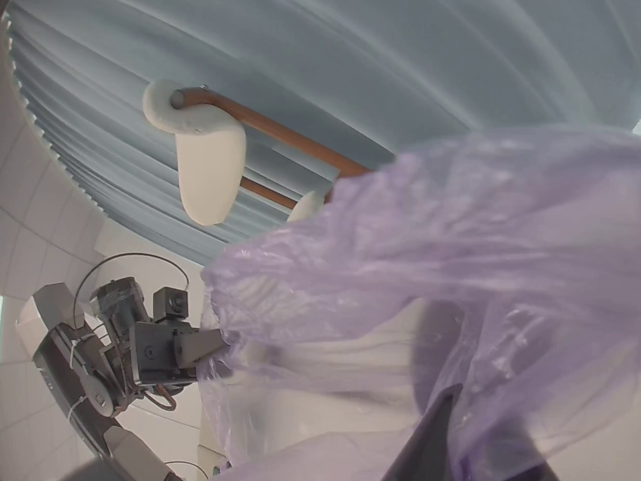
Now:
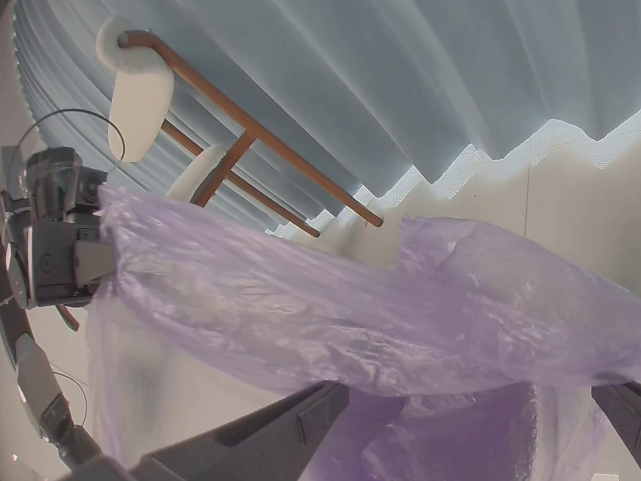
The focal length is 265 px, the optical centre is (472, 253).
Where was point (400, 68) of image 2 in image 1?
[493, 74]
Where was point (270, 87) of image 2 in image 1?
[353, 121]
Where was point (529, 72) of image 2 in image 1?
[629, 54]
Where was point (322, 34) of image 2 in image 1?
[407, 51]
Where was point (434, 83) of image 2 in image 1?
[530, 83]
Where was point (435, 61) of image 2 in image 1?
[541, 59]
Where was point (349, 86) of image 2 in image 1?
[447, 102]
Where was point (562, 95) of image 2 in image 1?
out of view
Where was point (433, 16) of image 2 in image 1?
[534, 10]
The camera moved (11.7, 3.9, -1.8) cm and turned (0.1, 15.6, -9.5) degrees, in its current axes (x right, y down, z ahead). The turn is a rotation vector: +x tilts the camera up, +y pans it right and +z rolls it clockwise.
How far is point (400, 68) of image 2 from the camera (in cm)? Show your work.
In image 1: (493, 74)
Lens distortion: too large to triangulate
Depth ≈ 44.5 cm
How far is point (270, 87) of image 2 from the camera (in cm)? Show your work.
In image 1: (353, 121)
Lens distortion: too large to triangulate
Depth ≈ 42.6 cm
